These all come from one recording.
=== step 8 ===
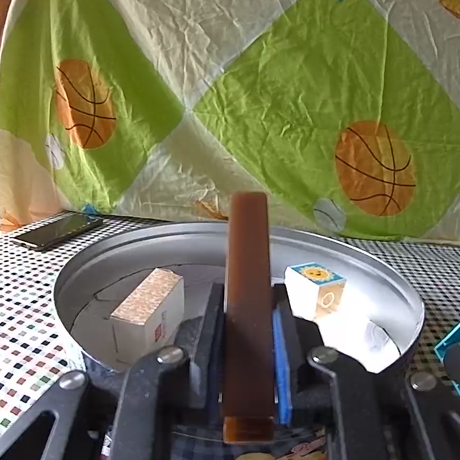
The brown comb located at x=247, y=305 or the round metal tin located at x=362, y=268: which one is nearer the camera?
The brown comb.
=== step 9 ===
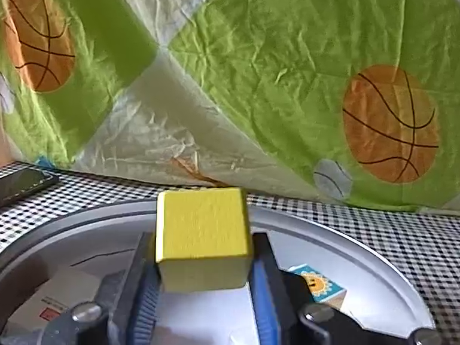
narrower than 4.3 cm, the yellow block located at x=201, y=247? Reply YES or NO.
YES.
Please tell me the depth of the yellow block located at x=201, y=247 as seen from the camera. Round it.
About 10 cm.
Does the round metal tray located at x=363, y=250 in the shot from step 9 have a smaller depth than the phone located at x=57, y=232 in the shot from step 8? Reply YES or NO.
YES.
